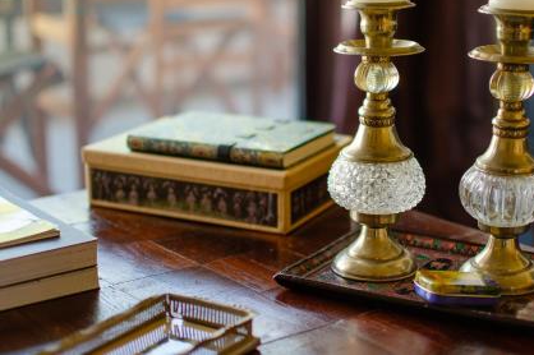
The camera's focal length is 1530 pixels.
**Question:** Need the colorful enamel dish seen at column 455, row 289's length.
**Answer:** close to 8 centimeters

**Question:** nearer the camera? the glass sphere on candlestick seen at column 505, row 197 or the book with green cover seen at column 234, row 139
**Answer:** It looks like the glass sphere on candlestick is nearer.

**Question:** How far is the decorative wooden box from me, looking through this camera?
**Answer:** Maybe 165 centimeters.

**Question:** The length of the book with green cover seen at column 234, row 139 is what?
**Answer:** Estimated 22 centimeters.

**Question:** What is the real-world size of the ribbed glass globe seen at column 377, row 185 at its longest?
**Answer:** It's 9 centimeters long.

